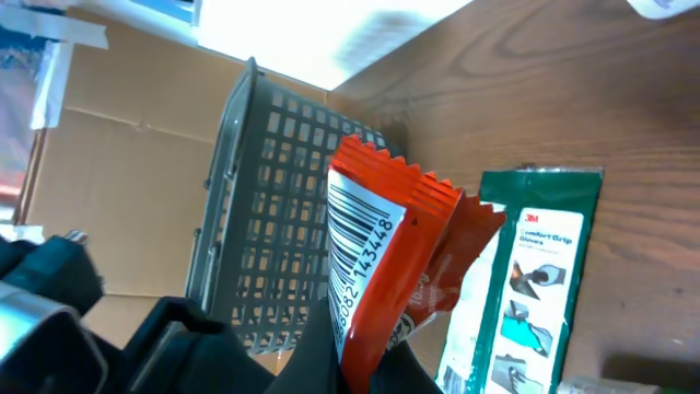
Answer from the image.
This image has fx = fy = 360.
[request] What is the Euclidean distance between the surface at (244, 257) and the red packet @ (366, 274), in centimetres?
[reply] roughly 39.4 centimetres
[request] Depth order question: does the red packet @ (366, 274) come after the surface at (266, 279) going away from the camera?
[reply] nope
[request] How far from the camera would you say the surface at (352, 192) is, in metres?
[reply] roughly 0.075 metres
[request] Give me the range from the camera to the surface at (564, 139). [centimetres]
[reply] roughly 35.4 centimetres
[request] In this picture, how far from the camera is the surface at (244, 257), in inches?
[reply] roughly 17.2 inches
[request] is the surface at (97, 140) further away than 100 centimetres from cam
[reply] nope
